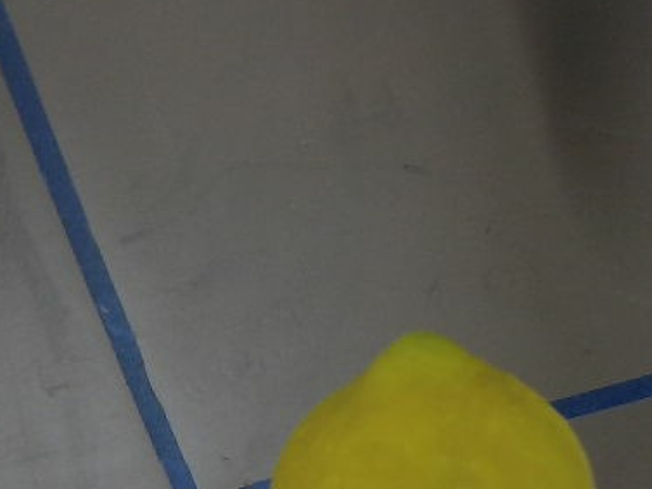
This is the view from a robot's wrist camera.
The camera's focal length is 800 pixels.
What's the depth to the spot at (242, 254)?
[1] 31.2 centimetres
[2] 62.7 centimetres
1

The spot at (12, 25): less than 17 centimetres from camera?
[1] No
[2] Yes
1

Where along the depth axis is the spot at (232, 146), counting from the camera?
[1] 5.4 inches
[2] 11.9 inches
2

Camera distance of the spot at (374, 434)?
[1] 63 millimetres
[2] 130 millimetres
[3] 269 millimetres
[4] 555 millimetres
2

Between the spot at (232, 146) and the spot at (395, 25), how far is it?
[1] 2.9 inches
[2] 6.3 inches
1

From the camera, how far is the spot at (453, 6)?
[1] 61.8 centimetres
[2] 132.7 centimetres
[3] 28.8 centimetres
3

